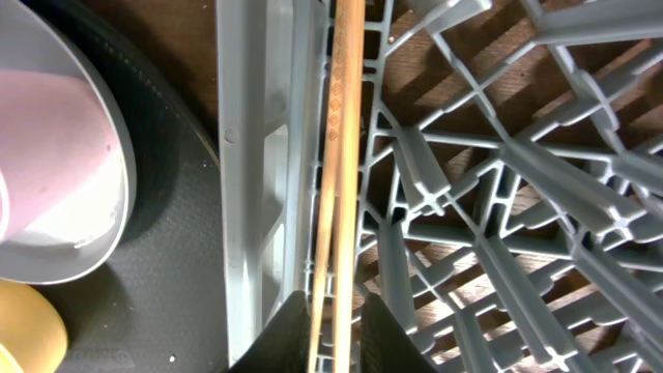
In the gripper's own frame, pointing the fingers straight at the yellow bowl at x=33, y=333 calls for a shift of 20.9 cm to the left and 12.1 cm down.
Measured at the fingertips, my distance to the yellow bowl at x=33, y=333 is 26.0 cm.
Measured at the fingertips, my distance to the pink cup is 13.9 cm.
